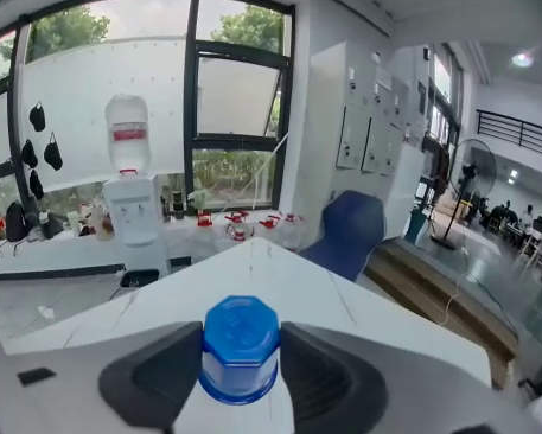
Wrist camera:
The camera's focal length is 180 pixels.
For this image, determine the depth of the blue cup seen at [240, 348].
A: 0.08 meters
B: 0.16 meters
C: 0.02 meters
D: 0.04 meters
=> A: 0.08 meters
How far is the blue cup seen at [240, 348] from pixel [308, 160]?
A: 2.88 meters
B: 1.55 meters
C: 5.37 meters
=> B: 1.55 meters
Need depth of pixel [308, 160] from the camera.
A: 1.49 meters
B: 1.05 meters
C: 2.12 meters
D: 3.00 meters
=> A: 1.49 meters
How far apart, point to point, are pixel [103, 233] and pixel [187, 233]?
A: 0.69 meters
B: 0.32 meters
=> A: 0.69 meters
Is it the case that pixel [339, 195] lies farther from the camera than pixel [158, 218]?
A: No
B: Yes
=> B: Yes
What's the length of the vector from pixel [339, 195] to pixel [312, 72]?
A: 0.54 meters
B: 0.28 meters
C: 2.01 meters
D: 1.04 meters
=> D: 1.04 meters
